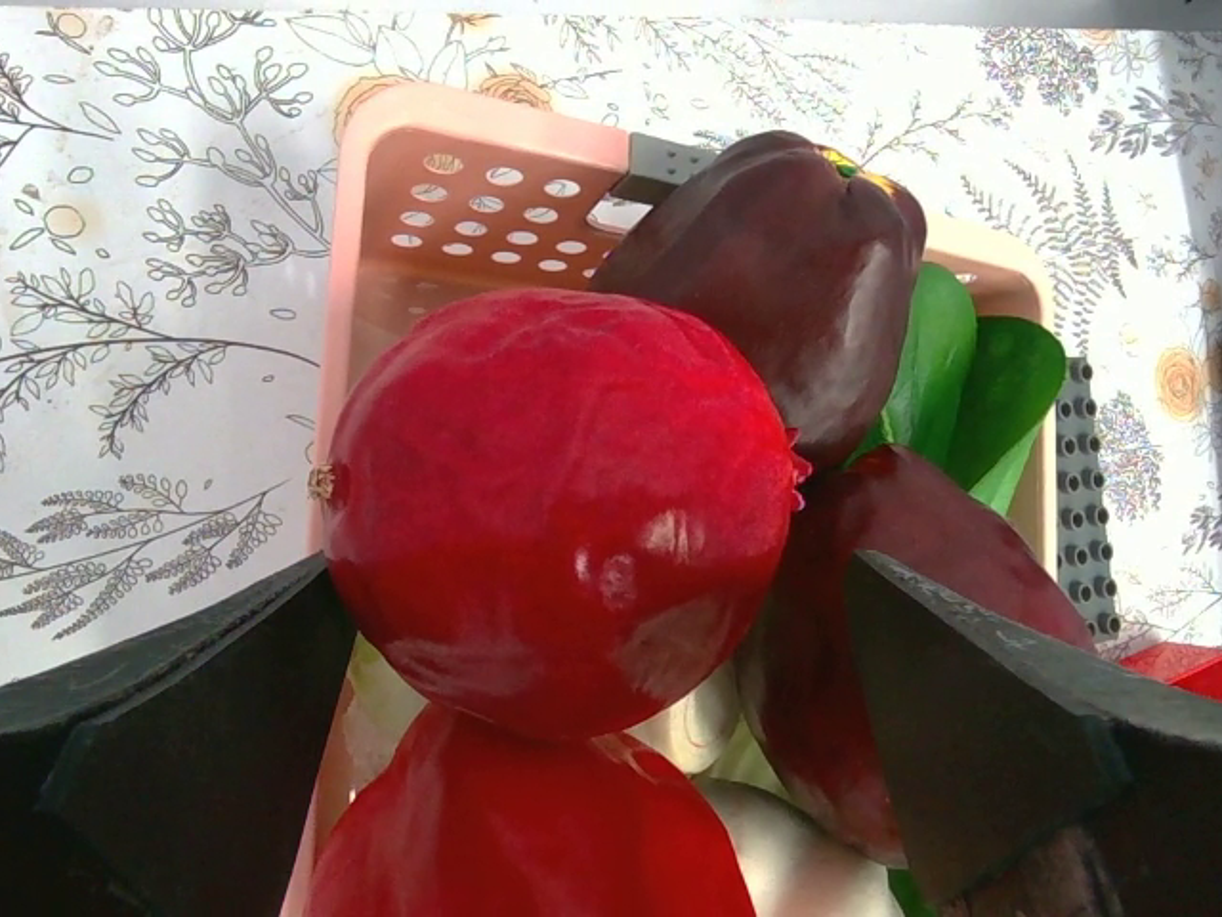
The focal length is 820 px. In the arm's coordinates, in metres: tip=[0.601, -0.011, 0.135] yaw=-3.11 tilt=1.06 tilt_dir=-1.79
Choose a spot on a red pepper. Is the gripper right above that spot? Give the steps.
Red pepper: pixel (508, 826)
Going straight down, the gripper lands at: (599, 570)
Gap right in the picture ≈ -0.020 m
Gap up in the picture ≈ -0.038 m
Picture right, in the arm's axes = (cos(yaw), sin(yaw)) = (cos(-3.11), sin(-3.11)) = (-1.000, -0.032)
Picture up, in the arm's axes = (-sin(yaw), cos(yaw)) = (0.032, -1.000)
Move = gap right × picture right + gap up × picture up = -0.020 × (-1.000, -0.032) + (-0.038) × (0.032, -1.000) = (0.019, 0.039) m
Goal = tip + move = (0.601, -0.011) + (0.019, 0.039) = (0.620, 0.028) m
Distance to move = √(0.019² + 0.039²) = 0.043 m
Lined up (within 0.02 m)? 0.043 ≥ 0.02, so no
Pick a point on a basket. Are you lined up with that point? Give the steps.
Basket: pixel (474, 176)
Going straight down, the gripper lands at: (599, 570)
Gap right in the picture ≈ -0.014 m
Gap up in the picture ≈ 0.092 m
Picture right, in the arm's axes = (cos(yaw), sin(yaw)) = (cos(-3.11), sin(-3.11)) = (-1.000, -0.032)
Picture up, in the arm's axes = (-sin(yaw), cos(yaw)) = (0.032, -1.000)
Move = gap right × picture right + gap up × picture up = -0.014 × (-1.000, -0.032) + 0.092 × (0.032, -1.000) = (0.017, -0.092) m
Goal = tip + move = (0.601, -0.011) + (0.017, -0.092) = (0.618, -0.103) m
Distance to move = √(0.017² + (-0.092)²) = 0.094 m
Lined up (within 0.02 m)? 0.094 ≥ 0.02, so no
